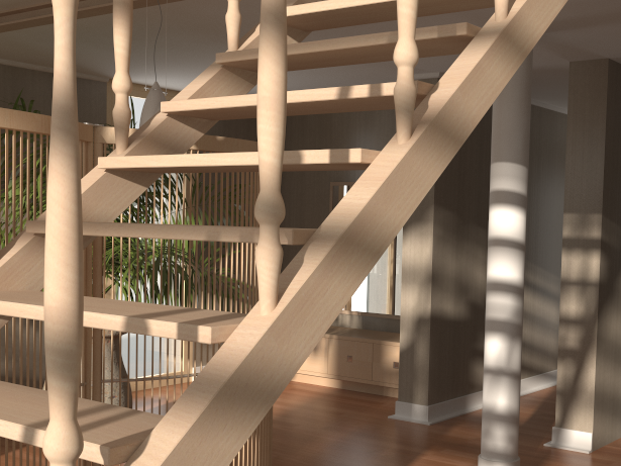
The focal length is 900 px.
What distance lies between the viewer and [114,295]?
6977 mm

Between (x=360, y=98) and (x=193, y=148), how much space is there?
36.0 inches

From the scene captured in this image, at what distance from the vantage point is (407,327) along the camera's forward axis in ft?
20.5

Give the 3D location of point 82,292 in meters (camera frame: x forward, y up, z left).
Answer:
(1.27, -0.08, 0.32)

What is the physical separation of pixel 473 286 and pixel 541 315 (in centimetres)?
125

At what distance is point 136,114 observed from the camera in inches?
281

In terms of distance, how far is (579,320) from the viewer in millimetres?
5420

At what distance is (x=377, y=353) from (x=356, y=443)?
5.06ft

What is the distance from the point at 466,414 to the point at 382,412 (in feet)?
2.01

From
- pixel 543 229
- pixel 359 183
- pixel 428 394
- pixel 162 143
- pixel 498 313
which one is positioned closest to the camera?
pixel 359 183

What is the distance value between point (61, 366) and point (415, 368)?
16.7 ft

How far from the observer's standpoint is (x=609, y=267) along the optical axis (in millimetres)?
5464

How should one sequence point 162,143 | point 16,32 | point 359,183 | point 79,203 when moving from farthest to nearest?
point 16,32
point 162,143
point 359,183
point 79,203

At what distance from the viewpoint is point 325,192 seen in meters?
8.08

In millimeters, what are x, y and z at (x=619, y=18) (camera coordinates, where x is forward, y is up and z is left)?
(4335, 1046, -1508)

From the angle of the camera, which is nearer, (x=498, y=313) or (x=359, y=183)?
(x=359, y=183)

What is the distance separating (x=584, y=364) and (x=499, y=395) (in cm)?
100

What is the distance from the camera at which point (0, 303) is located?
1949mm

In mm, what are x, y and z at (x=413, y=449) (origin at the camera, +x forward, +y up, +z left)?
(5391, -1322, -629)

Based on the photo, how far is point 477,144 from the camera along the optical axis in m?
6.54

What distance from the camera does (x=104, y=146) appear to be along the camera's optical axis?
110 inches

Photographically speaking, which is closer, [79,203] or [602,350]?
[79,203]

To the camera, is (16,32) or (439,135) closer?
(439,135)
